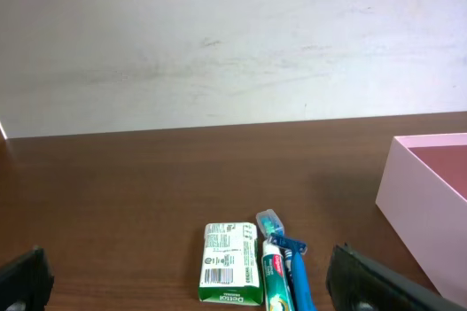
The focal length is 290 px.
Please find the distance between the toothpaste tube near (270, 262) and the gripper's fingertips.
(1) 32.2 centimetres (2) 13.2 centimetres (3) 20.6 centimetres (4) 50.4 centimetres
(3) 20.6 centimetres
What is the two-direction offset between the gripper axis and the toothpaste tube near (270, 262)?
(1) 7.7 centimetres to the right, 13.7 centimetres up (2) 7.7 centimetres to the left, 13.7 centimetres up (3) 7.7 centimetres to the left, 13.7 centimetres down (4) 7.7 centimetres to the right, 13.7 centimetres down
(4) 7.7 centimetres to the right, 13.7 centimetres down
